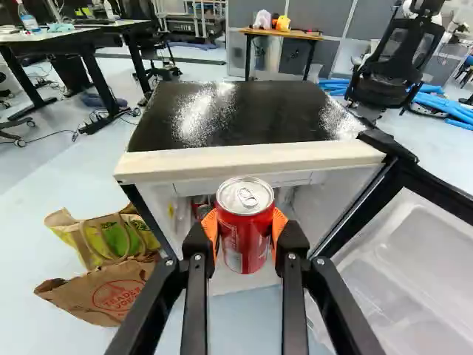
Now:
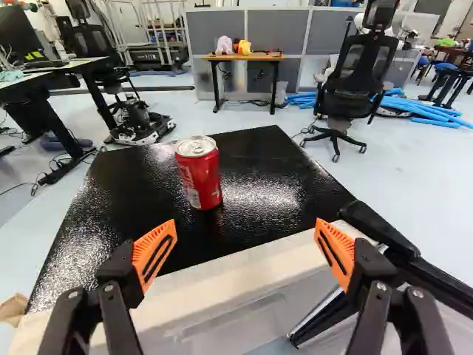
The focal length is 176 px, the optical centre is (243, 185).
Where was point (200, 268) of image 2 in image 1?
[249, 147]
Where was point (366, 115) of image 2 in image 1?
[399, 106]
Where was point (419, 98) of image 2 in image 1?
[459, 101]
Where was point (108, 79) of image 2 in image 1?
[146, 44]
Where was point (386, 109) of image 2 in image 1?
[422, 106]
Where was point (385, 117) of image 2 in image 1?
[419, 114]
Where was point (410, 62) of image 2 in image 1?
[456, 60]
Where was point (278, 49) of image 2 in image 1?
[318, 29]
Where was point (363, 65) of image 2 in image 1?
[404, 51]
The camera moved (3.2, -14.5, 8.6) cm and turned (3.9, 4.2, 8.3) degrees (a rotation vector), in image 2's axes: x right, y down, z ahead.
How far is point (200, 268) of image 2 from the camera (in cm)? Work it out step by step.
In image 1: (249, 147)
Lens distortion: small
With the camera's turn undone = (249, 147) rotated by (-3.9, -4.2, -8.3) degrees = (232, 160)
Disparity in y = 160 - 268 = -108 px
Pixels from centre = 160 - 185 = -25 px
Depth = (focal length * move down - pixels from centre * move ahead) / disparity = (176 * (-14.5) - (-25) * 8.6) / (-108) = (-2552 - (-215)) / (-108) = -2337 / (-108) = 21.6 cm
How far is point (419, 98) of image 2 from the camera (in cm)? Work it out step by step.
In image 1: (459, 101)
Lens distortion: too large to triangulate
Depth ≈ 295.2 cm
